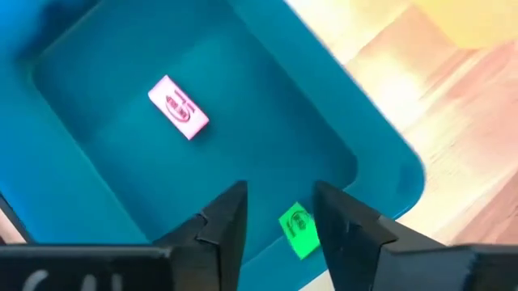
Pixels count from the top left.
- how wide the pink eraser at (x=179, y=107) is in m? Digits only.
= 0.022
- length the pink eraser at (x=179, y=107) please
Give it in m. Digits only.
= 0.050
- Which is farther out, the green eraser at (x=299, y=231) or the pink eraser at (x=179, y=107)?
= pink eraser
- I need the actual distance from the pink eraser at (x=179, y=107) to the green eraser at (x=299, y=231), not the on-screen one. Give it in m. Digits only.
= 0.122
